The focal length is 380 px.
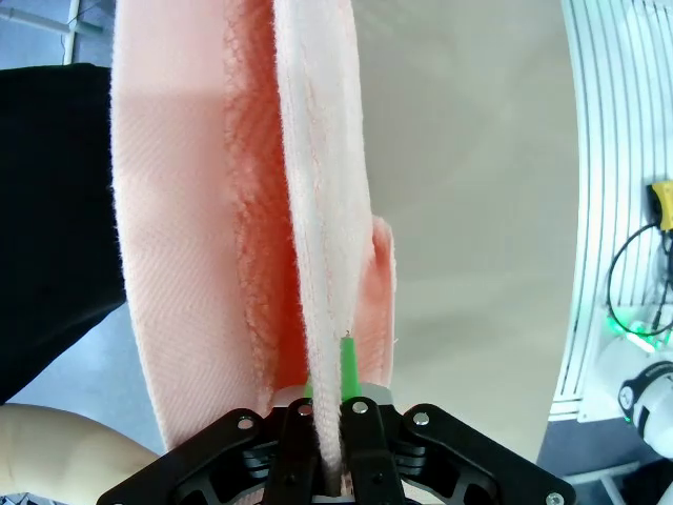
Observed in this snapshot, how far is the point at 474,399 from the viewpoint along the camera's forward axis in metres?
0.487

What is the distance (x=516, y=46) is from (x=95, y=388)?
2.332m

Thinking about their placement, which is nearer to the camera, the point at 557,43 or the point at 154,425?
the point at 557,43

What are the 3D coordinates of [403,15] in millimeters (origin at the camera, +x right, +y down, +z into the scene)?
(83, -301, 400)

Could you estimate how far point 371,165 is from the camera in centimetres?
44.5

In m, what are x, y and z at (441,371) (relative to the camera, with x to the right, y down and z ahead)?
(0.142, 0.153, 0.486)

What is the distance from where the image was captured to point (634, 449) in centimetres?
140.3

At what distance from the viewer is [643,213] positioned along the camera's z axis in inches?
20.38

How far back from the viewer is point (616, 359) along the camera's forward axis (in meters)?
0.533

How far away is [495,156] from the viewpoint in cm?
41.9

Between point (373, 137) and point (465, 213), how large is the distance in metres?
0.143

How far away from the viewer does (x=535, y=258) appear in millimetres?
435

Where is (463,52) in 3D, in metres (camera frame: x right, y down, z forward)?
(0.155, -0.251, 0.399)

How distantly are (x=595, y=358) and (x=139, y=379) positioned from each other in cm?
189.4

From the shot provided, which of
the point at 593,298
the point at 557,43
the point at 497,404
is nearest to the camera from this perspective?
the point at 557,43

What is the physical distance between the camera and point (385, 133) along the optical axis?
436 millimetres

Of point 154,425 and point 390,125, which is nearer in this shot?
point 390,125

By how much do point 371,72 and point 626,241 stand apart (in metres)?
0.517

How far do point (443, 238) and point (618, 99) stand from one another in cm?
43.7

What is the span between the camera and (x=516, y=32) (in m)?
0.379

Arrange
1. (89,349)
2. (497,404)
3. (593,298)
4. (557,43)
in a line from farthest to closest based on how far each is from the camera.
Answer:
(89,349)
(593,298)
(497,404)
(557,43)

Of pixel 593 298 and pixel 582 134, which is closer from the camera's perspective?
pixel 582 134

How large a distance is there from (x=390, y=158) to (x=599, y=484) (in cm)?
209.8
